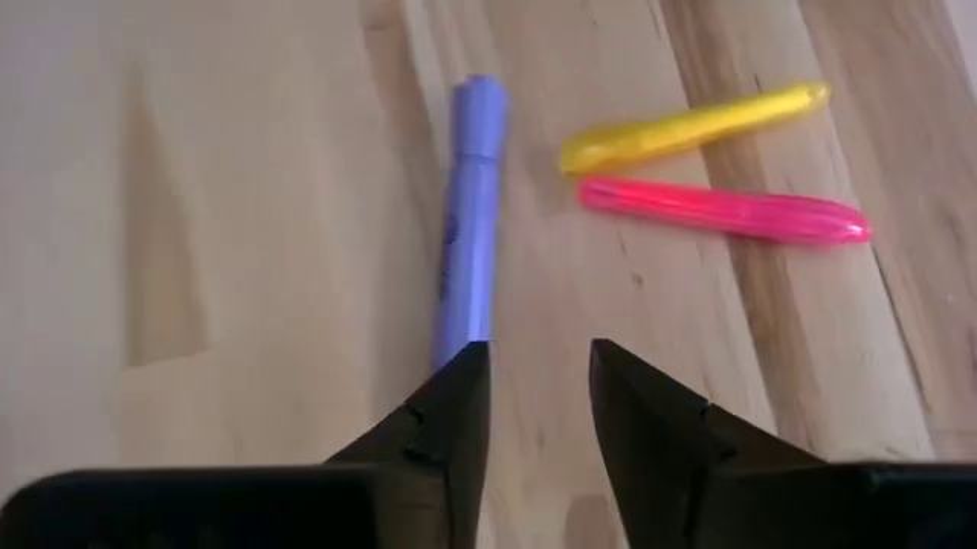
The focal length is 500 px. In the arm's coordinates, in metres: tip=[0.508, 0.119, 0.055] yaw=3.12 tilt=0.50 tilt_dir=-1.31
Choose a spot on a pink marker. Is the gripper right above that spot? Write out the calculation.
Pink marker: at (796, 220)
Spot straight below the gripper: (552, 350)
Gap right in the image ≈ 0.077 m
Gap up in the image ≈ 0.042 m
Image right, in the arm's axes = (cos(yaw), sin(yaw)) = (cos(3.12), sin(3.12)) = (-1.000, 0.022)
Image up, in the arm's axes = (-sin(yaw), cos(yaw)) = (-0.022, -1.000)
Move = gap right × image right + gap up × image up = 0.077 × (-1.000, 0.022) + 0.042 × (-0.022, -1.000) = (-0.078, -0.040) m
New position = tip + move = (0.508, 0.119) + (-0.078, -0.040) = (0.430, 0.079) m
Distance to move = √((-0.078)² + (-0.040)²) = 0.088 m
Lined up (within 0.02 m)? 0.088 ≥ 0.02, so no
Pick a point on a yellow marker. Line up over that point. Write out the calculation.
Yellow marker: at (608, 147)
Spot straight below the gripper: (552, 350)
Gap right in the image ≈ 0.019 m
Gap up in the image ≈ 0.065 m
Image right, in the arm's axes = (cos(yaw), sin(yaw)) = (cos(3.12), sin(3.12)) = (-1.000, 0.022)
Image up, in the arm's axes = (-sin(yaw), cos(yaw)) = (-0.022, -1.000)
Move = gap right × image right + gap up × image up = 0.019 × (-1.000, 0.022) + 0.065 × (-0.022, -1.000) = (-0.020, -0.065) m
New position = tip + move = (0.508, 0.119) + (-0.020, -0.065) = (0.488, 0.054) m
Distance to move = √((-0.020)² + (-0.065)²) = 0.068 m
Already lined up (within 0.02 m)? 0.068 ≥ 0.02, so no
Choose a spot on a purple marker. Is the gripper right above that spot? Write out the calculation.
Purple marker: at (480, 107)
Spot straight below the gripper: (552, 350)
Gap right in the image ≈ -0.022 m
Gap up in the image ≈ 0.078 m
Image right, in the arm's axes = (cos(yaw), sin(yaw)) = (cos(3.12), sin(3.12)) = (-1.000, 0.022)
Image up, in the arm's axes = (-sin(yaw), cos(yaw)) = (-0.022, -1.000)
Move = gap right × image right + gap up × image up = -0.022 × (-1.000, 0.022) + 0.078 × (-0.022, -1.000) = (0.020, -0.078) m
New position = tip + move = (0.508, 0.119) + (0.020, -0.078) = (0.528, 0.041) m
Distance to move = √(0.020² + (-0.078)²) = 0.081 m
Lined up (within 0.02 m)? 0.081 ≥ 0.02, so no
